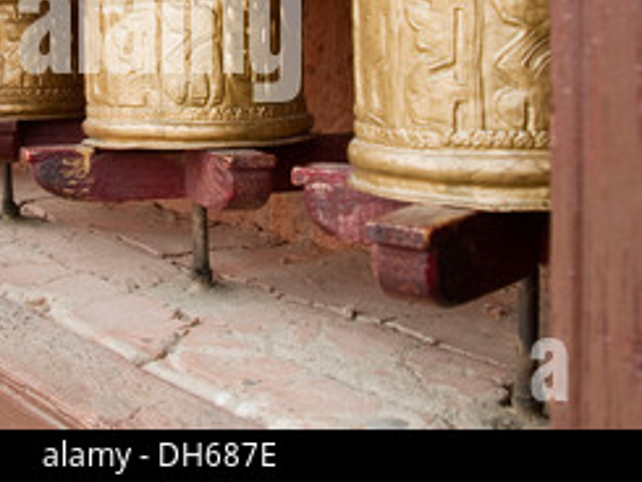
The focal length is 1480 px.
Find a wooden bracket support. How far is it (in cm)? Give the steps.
Pixel: (176, 179)
Edges: (35, 176), (341, 150)
Size in pixels = sqrt((341 - 35)^2 + (176 - 150)^2) = 307 px
True size ≈ 29.0 cm
Distance = focal length * true size / size in pixels = 1480 * 29.0 / 307 = 139.8 cm
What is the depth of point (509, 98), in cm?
103.6
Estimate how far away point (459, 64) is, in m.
1.05
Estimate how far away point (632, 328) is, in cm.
83.7
